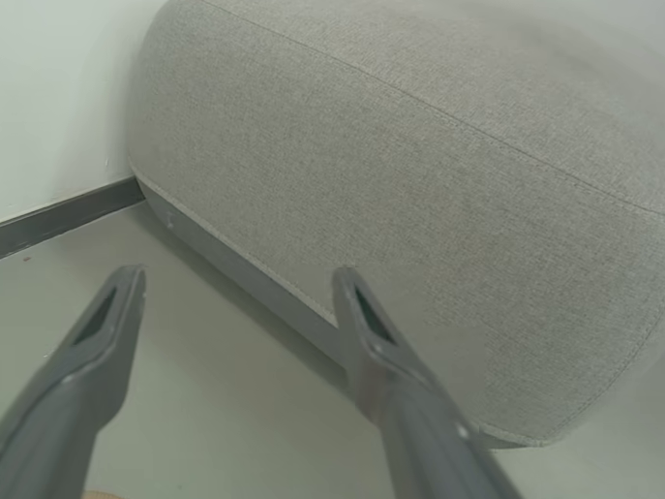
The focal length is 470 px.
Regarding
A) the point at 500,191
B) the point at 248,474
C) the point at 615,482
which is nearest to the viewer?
the point at 500,191

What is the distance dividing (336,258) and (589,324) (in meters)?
0.19

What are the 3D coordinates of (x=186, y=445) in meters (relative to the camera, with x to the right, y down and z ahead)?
(-0.136, 0.187, 0.416)

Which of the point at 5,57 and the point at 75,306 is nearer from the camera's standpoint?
the point at 5,57

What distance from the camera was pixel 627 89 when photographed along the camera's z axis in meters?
0.47

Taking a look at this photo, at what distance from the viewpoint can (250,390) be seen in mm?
486

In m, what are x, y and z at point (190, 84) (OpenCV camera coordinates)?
(-0.136, -0.160, 0.438)

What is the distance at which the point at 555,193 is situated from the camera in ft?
1.15

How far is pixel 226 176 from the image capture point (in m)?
0.45

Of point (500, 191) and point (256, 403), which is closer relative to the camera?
point (500, 191)

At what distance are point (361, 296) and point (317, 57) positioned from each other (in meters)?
0.33

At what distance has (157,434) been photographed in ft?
1.35

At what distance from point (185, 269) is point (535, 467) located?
463mm

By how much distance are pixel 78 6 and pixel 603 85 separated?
48.6 centimetres

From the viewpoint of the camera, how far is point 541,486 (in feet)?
1.75

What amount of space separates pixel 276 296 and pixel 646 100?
37.3 centimetres

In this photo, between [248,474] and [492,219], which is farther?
[248,474]

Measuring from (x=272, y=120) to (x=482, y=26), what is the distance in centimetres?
22.7

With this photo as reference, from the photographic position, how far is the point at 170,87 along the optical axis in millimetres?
449

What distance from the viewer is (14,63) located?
0.39 m

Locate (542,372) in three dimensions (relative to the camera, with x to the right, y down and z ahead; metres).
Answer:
(0.153, 0.092, 0.375)

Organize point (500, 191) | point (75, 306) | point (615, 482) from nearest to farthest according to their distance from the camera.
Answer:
point (500, 191) → point (75, 306) → point (615, 482)

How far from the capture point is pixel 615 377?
37.7 centimetres
